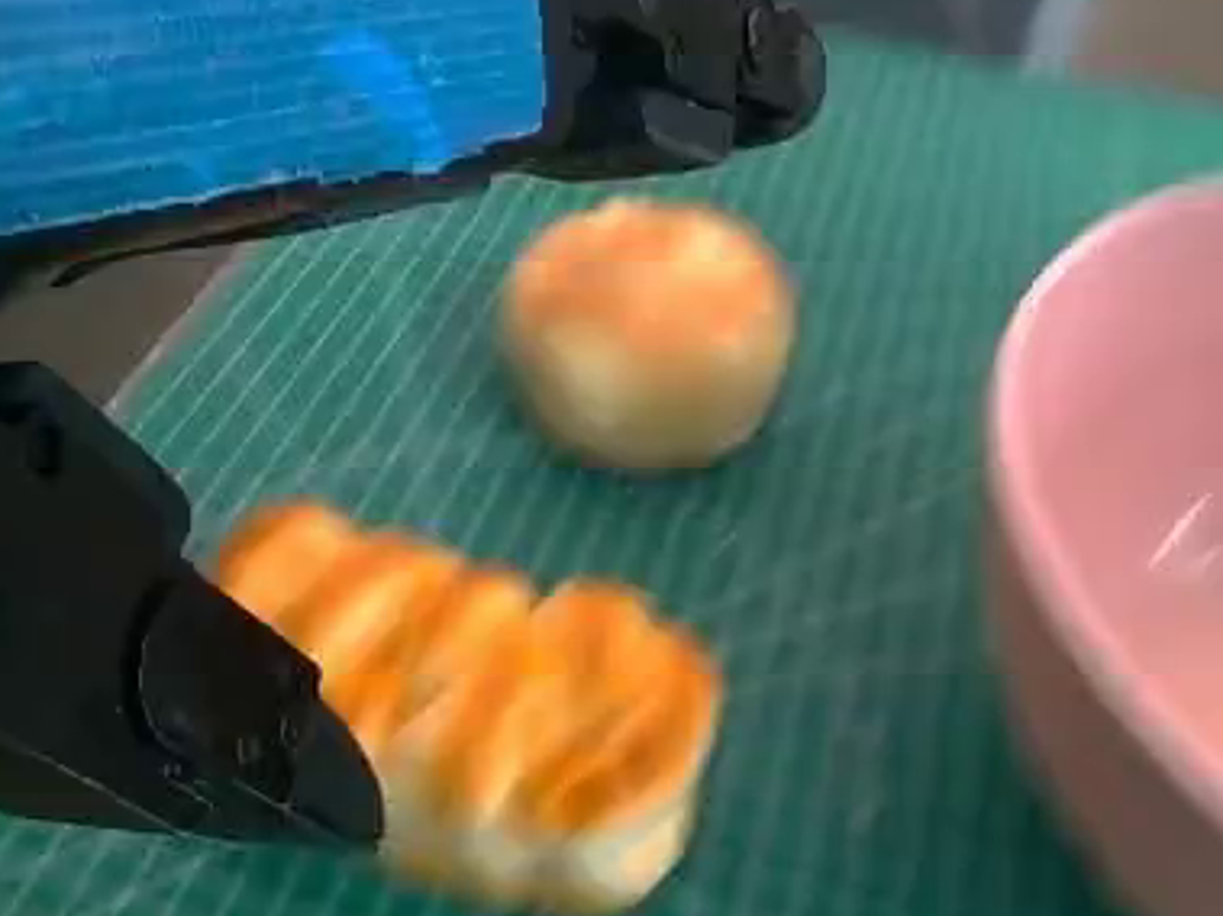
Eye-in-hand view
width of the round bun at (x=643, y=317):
7.6 cm.
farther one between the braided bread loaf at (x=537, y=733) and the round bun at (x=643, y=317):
The round bun.
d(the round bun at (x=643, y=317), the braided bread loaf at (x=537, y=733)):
11.7 cm.
